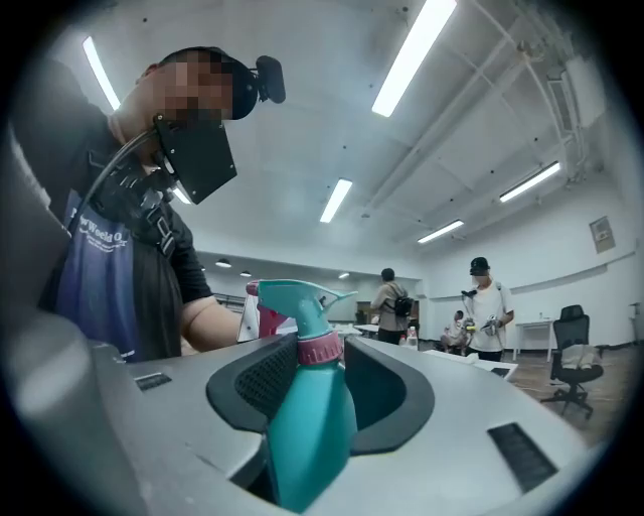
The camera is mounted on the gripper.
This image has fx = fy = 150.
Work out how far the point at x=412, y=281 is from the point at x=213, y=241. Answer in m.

7.15

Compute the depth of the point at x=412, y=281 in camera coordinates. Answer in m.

5.59

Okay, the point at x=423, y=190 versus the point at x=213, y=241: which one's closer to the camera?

point at x=423, y=190

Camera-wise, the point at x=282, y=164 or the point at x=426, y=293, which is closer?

point at x=282, y=164

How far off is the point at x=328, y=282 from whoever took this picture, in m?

6.77

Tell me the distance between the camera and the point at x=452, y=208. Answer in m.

3.00

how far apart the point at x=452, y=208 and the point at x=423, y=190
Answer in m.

1.04

